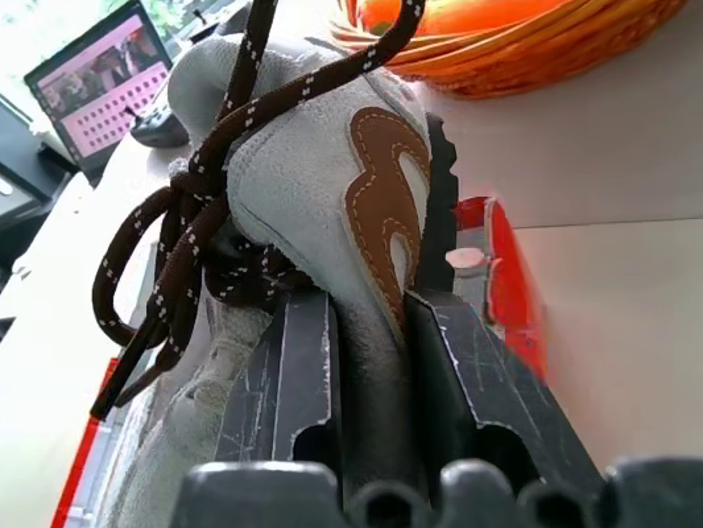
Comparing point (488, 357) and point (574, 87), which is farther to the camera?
point (574, 87)

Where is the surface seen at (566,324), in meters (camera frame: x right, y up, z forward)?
(0.082, -0.023, 0.200)

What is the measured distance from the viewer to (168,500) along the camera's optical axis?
0.092 meters

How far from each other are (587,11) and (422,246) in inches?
7.51

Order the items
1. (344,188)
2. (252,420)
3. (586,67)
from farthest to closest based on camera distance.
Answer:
(586,67)
(344,188)
(252,420)

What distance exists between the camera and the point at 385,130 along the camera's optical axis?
0.101 meters

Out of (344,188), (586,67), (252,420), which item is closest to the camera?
(252,420)

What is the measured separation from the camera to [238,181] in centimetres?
8.9

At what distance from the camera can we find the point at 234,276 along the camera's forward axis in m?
0.100

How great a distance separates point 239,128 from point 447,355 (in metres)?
0.053

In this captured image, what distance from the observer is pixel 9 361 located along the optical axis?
1.579 feet

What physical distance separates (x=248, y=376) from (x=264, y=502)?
0.021 m

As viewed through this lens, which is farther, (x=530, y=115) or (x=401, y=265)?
(x=530, y=115)

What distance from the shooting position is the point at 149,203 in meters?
0.102

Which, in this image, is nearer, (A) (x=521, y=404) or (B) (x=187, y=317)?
(A) (x=521, y=404)

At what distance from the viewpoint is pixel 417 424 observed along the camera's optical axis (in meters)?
0.081

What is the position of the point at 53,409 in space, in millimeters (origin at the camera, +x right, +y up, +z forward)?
(-236, -115, 395)

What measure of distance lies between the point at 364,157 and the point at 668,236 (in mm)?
162

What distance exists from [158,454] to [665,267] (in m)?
0.187

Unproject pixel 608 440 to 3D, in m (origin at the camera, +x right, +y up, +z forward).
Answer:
(0.085, -0.059, 0.173)

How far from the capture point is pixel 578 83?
0.934ft

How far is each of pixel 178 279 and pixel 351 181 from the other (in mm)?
36

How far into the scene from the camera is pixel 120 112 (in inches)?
34.25
